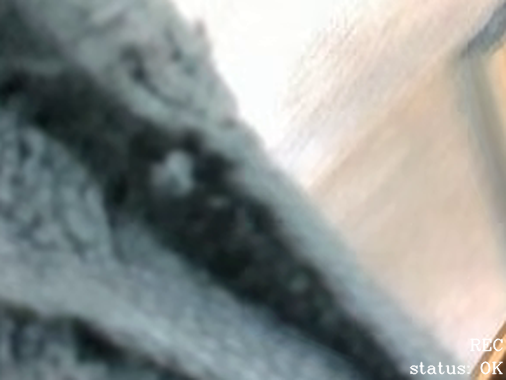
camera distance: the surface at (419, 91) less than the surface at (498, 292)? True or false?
True

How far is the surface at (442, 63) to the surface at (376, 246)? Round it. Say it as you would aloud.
Three inches

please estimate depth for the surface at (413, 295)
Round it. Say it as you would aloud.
Fifteen inches

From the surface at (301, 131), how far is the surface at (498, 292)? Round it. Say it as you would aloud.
Six inches

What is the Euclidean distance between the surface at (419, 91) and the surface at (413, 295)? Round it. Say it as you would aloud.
Three inches

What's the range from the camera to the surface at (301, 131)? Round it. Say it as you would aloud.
Thirteen inches

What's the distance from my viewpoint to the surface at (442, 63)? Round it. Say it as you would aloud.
Sixteen inches

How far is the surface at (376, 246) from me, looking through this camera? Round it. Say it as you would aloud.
Fifteen inches

